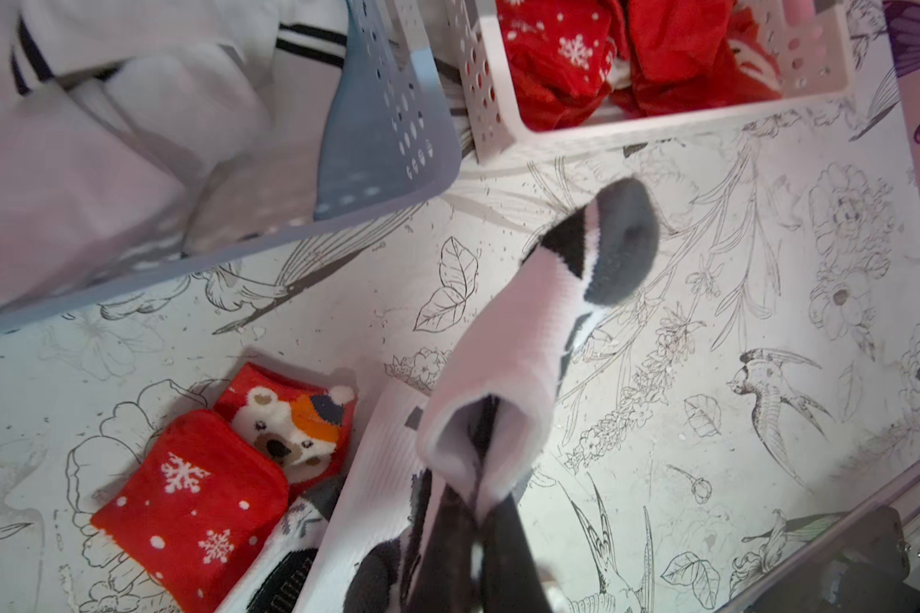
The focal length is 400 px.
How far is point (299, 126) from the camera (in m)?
0.245
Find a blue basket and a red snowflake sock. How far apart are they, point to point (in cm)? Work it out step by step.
Blue basket: pixel (390, 148), depth ≈ 26.2 cm
Red snowflake sock: pixel (193, 514), depth ≈ 20.7 cm
Gap in the image plane ≈ 21.5 cm
Depth gap = 26.2 − 20.7 = 5.5 cm
Distance = √(gap in the image plane² + depth gap²) = √(21.5² + 5.5²) = 22.2 cm
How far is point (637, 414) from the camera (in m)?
0.326
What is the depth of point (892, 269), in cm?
43.8
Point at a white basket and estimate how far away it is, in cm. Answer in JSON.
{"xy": [811, 47], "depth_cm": 31.2}
